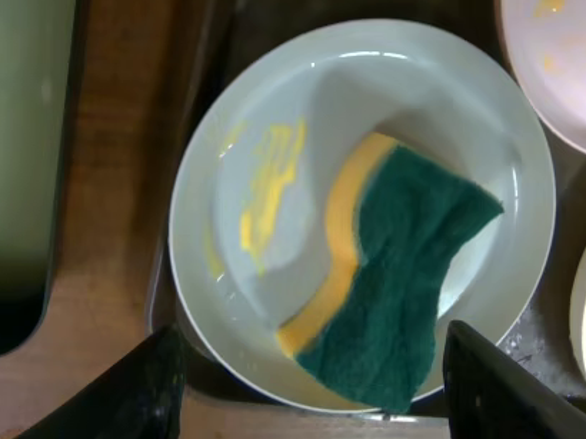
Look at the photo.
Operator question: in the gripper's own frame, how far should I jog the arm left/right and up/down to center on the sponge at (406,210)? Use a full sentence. It's 4.0 centimetres to the right and 2.7 centimetres down in the gripper's frame.
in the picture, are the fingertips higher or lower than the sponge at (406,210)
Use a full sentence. In the picture, the fingertips appear lower than the sponge at (406,210).
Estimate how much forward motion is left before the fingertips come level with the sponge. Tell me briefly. 10.6 centimetres in the pointing direction.
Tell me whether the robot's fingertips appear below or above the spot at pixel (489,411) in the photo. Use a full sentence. In the photo, the robot's fingertips are above the spot at pixel (489,411).
